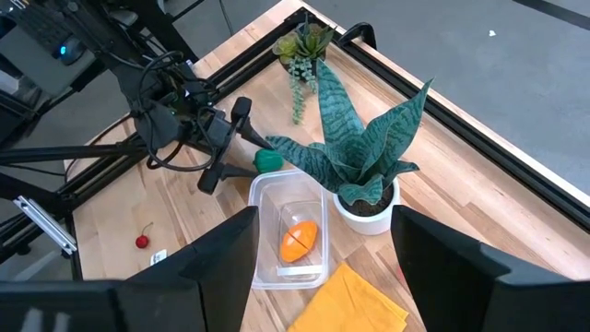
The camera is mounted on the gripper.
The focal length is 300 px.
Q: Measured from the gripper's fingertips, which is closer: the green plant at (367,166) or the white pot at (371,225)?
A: green plant
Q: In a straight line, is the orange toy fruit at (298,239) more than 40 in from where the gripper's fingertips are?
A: No
